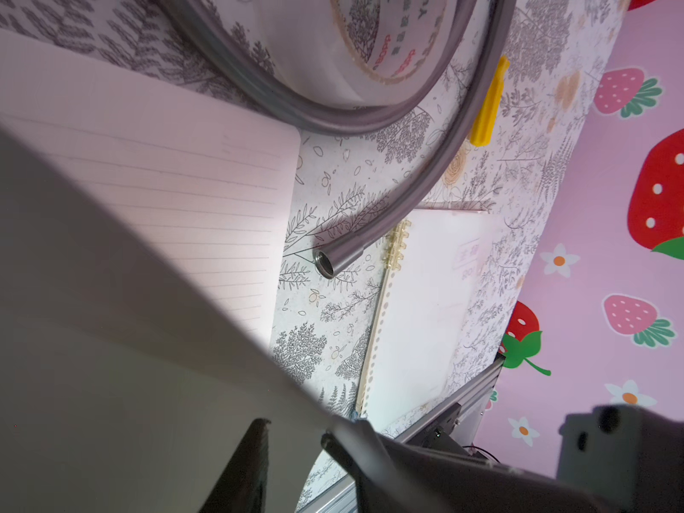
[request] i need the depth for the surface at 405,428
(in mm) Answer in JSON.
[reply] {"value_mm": 435}
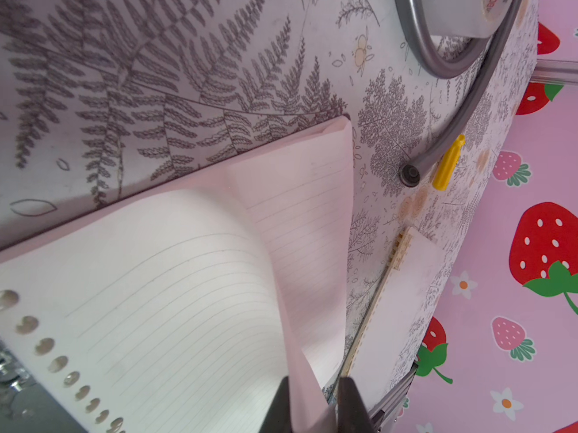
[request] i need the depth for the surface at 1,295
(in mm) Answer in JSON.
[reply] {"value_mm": 106}
